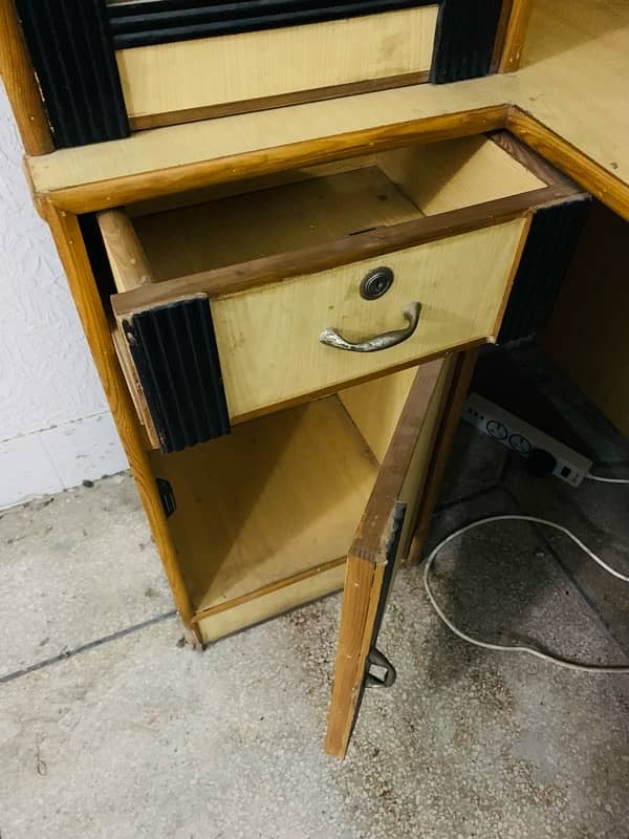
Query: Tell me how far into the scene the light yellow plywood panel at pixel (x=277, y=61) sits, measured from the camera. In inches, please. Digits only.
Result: 34.3
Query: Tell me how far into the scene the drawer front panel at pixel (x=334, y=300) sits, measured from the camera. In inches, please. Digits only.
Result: 33.2
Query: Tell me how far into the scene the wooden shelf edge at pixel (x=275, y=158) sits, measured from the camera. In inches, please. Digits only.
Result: 33.6
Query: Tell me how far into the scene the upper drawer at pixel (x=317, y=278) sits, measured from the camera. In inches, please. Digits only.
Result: 32.2
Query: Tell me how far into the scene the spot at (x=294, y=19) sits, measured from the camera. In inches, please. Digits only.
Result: 33.4
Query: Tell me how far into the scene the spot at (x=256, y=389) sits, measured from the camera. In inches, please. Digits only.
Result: 34.7
